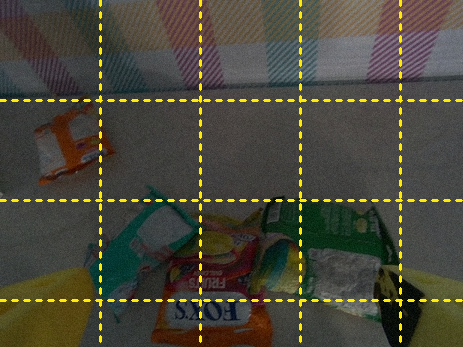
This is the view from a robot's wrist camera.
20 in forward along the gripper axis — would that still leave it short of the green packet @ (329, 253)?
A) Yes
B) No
B

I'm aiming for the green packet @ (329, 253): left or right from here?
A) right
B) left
A

